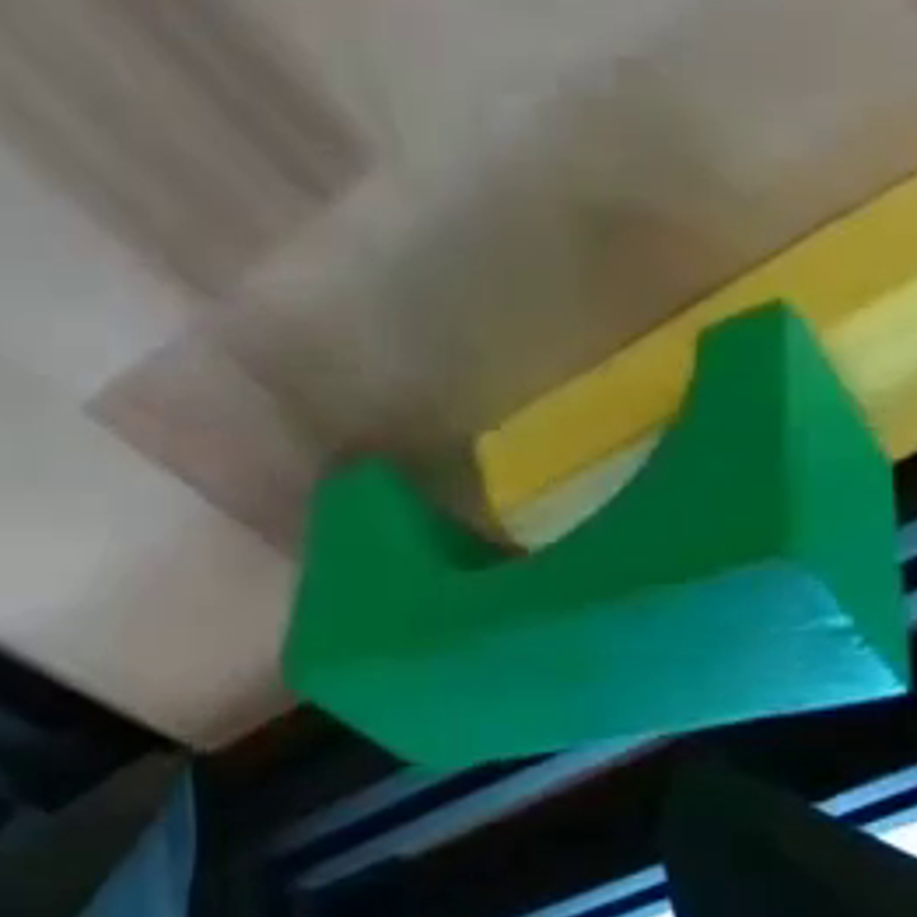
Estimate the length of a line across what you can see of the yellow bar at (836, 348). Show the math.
True size ≈ 2.6 cm
Endpoints: (781, 254), (900, 456)
Apparent size = sqrt((900 - 781)^2 + (456 - 254)^2) = 234 px
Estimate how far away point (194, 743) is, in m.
0.198
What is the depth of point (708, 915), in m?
0.097
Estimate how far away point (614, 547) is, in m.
0.110
